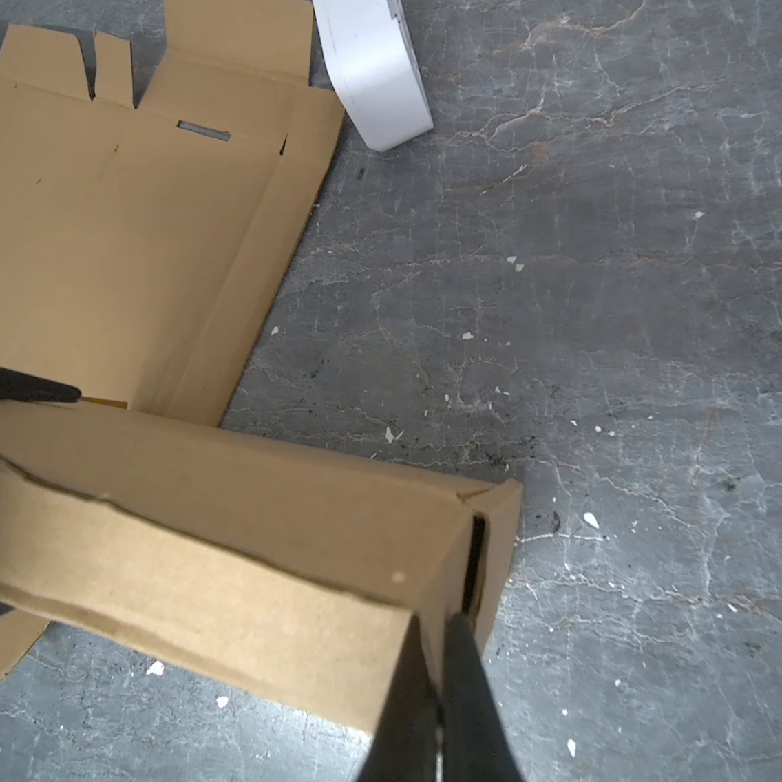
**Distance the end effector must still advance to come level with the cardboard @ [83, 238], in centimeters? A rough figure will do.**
Around 33 centimeters to go.

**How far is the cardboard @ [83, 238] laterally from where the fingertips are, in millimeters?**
294 millimeters to the left, roughly.

